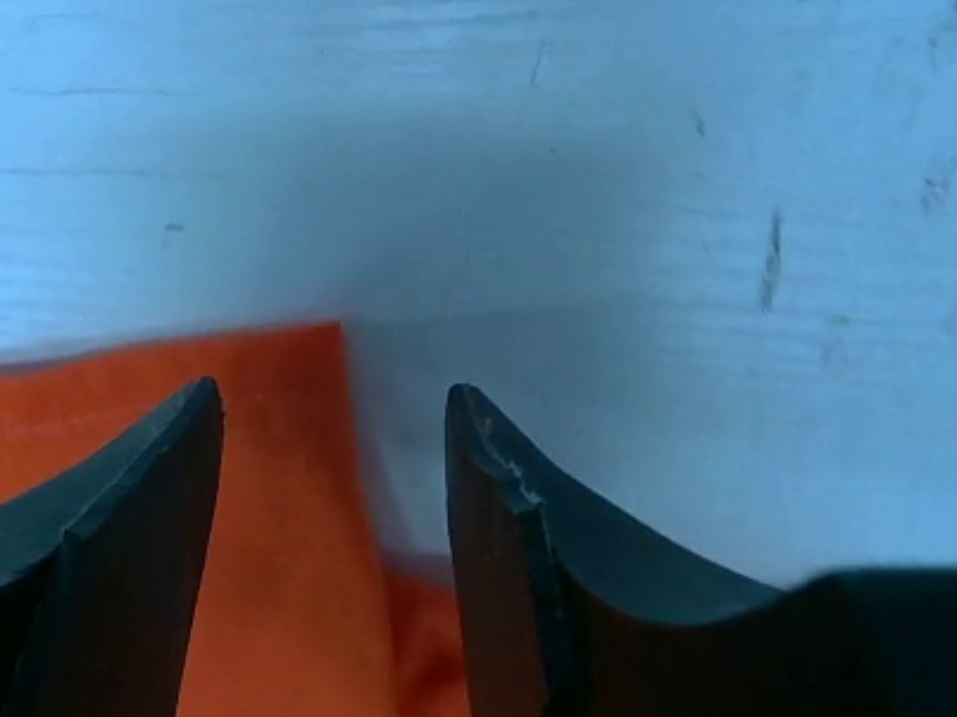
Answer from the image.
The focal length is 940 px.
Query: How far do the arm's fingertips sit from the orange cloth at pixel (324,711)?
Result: Looks like 6.5 cm.
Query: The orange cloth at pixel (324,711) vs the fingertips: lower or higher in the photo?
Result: In the photo, the orange cloth at pixel (324,711) appears lower than the fingertips.
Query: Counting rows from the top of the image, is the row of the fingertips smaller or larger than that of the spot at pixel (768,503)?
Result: The row number is smaller for the fingertips.
